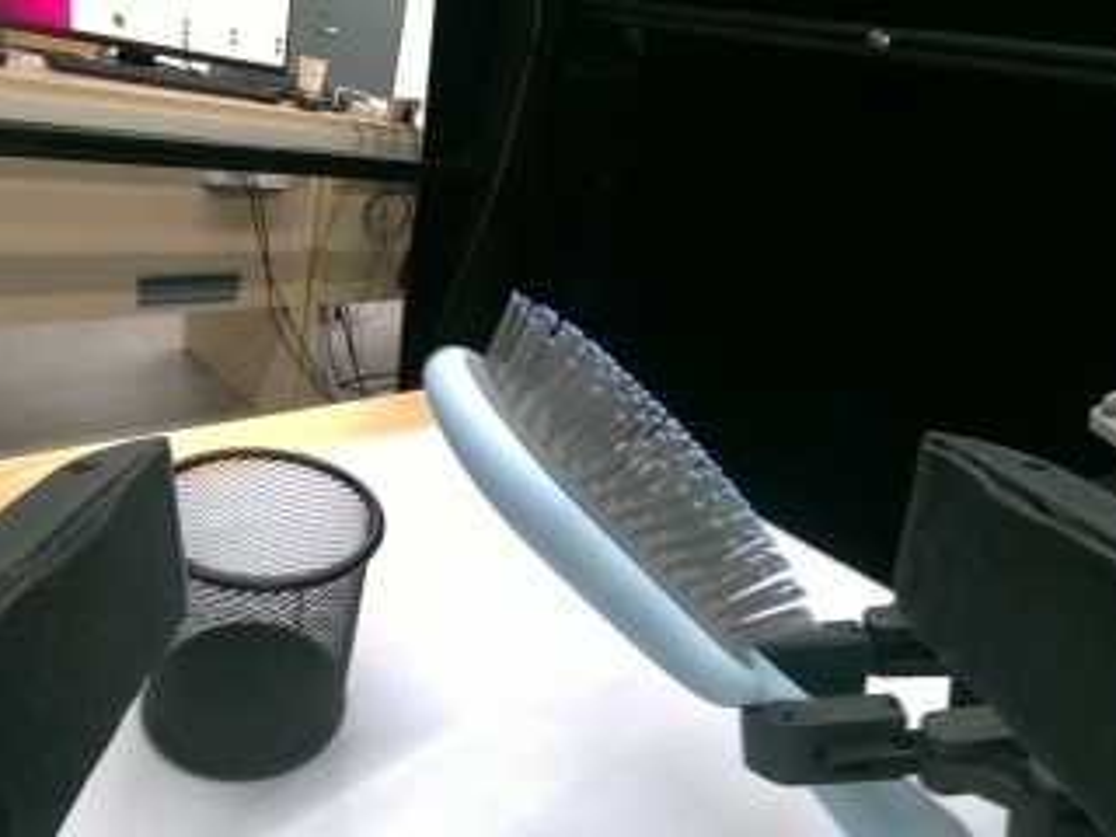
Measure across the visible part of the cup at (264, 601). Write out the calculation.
True span ≈ 12.4 cm
Edge pixels: (239, 777), (286, 453)
Span in the image = √((286 - 239)² + (777 - 453)²) = 327 px
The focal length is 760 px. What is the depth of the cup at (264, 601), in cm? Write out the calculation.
Depth = focal length · true span / span in the image = 760 · 12.4 / 327 = 28.8 cm
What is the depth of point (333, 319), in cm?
176.6
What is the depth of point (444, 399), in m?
0.170
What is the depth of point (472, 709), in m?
0.339
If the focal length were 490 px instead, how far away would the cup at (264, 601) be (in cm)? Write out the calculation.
Depth = focal length · true span / span in the image = 490 · 12.4 / 327 = 18.6 cm
